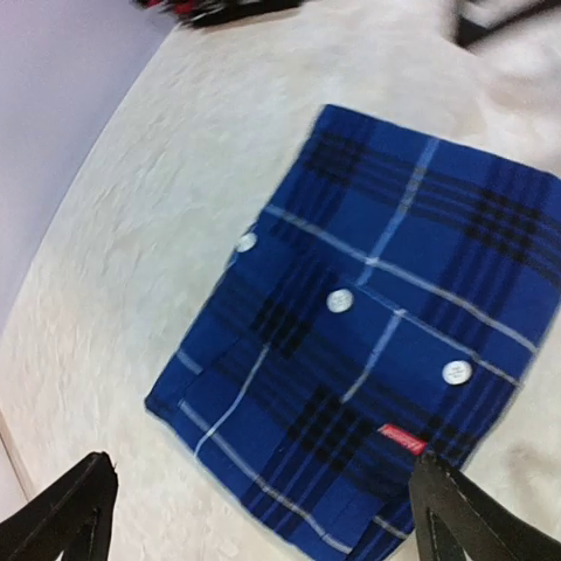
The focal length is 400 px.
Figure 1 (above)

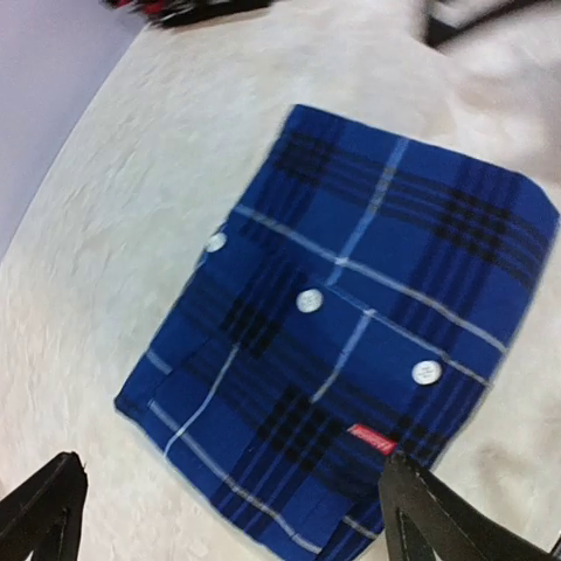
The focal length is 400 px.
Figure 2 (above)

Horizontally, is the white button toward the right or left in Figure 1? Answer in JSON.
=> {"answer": "right"}
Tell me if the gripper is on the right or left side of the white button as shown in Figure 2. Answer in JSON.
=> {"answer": "left"}
